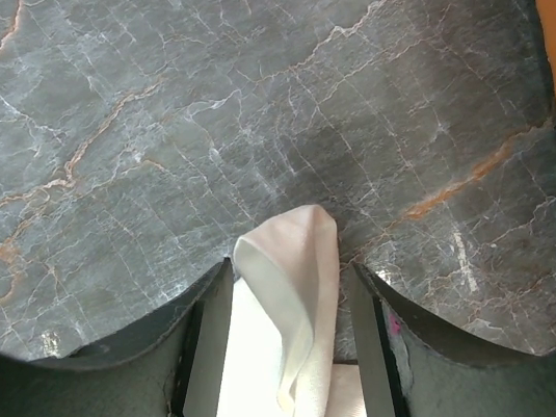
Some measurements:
Q: Determine whether point (200, 296) or point (531, 304) is closer to the camera.
A: Point (200, 296), I think.
Q: I want to know how far point (467, 193) is from the camera. Use cm. A rough figure will do.
A: I'd say 18 cm.
Q: depth of point (266, 238)
Use cm. A rough figure will do.
A: It's about 14 cm away.
Q: Can you tell how far point (98, 3) is from the camera, in cm? A rough figure will do.
A: The camera is 19 cm from point (98, 3).
